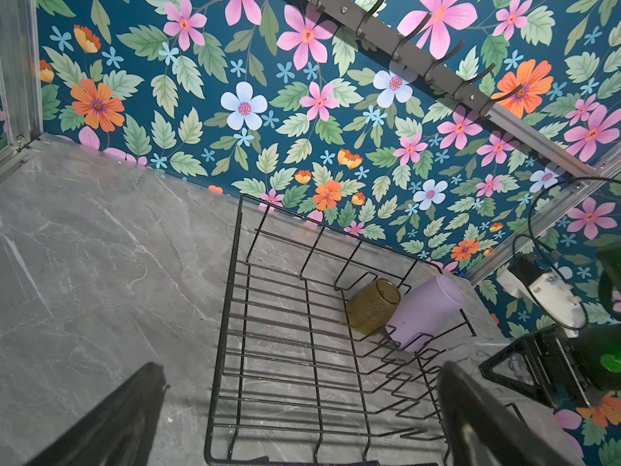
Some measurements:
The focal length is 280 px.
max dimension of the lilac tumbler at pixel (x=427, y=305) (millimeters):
140
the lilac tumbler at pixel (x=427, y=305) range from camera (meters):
0.470
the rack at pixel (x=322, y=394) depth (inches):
16.1
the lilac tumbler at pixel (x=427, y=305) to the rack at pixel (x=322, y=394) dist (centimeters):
21.9
